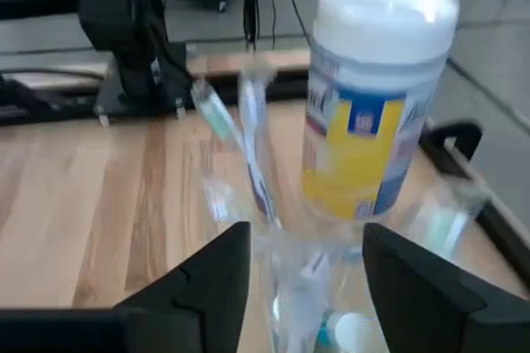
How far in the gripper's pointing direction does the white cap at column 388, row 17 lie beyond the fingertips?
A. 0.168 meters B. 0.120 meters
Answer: A. 0.168 meters
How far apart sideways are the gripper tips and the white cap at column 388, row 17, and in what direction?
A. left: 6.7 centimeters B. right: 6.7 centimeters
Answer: B. right: 6.7 centimeters
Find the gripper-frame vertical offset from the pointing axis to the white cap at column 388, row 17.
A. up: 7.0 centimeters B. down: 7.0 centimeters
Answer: A. up: 7.0 centimeters
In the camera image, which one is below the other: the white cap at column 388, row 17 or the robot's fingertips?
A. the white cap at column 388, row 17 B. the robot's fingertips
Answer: B. the robot's fingertips
